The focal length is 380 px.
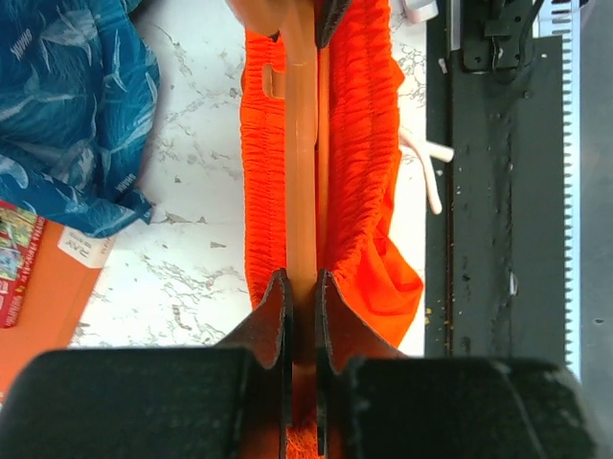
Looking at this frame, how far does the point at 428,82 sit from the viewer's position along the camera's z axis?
42.2 centimetres

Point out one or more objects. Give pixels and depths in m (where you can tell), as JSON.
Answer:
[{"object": "ruched waistband", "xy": [364, 143], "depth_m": 0.191}, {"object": "thin orange hanger", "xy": [300, 143]}]

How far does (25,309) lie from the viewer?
0.49m

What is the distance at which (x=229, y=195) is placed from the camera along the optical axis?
17.99 inches

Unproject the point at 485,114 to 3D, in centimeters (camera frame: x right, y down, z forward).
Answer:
(18.8, -12.6, 40.5)

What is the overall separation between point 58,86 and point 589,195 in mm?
517

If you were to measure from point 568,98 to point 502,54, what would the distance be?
8.3cm

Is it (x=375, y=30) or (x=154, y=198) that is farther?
(x=154, y=198)

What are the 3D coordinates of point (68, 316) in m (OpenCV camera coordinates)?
(-0.316, 0.111, 0.482)

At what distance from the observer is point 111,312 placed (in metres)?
0.48

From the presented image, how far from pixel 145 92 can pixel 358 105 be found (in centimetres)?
32.1

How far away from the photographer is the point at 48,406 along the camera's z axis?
3.2 cm

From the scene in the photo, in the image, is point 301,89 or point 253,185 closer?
point 301,89

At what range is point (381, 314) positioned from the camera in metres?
0.40

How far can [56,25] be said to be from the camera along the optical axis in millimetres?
320

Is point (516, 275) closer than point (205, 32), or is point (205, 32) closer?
point (516, 275)

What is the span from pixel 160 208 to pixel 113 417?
0.48 meters

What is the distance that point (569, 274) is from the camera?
38.9 centimetres
